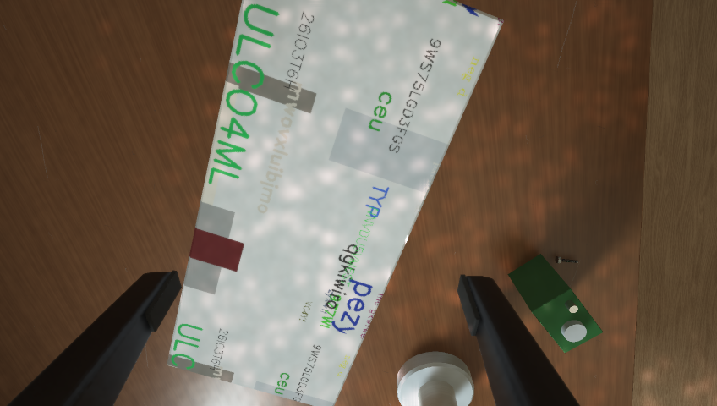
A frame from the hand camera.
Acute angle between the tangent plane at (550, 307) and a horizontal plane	1 degree
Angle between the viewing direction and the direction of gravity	21 degrees
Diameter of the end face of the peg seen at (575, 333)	2 cm
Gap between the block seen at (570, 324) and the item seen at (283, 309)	18 cm
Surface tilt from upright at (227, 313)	90 degrees
